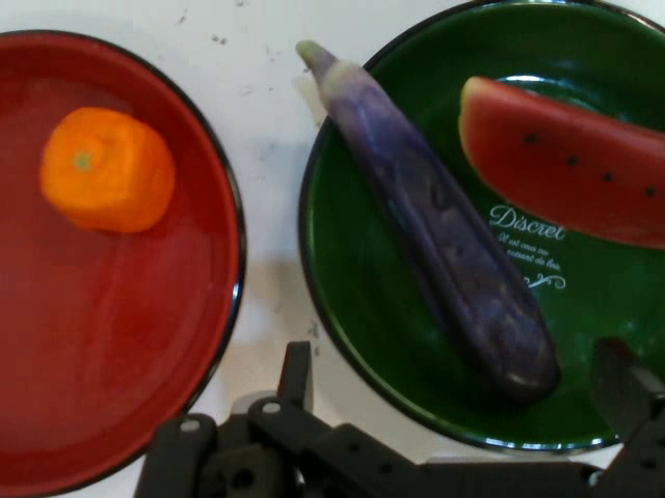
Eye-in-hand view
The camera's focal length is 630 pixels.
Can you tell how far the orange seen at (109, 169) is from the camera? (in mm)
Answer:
313
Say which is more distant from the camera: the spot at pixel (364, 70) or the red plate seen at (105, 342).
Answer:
red plate seen at (105, 342)
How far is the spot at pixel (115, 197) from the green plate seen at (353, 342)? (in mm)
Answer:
139
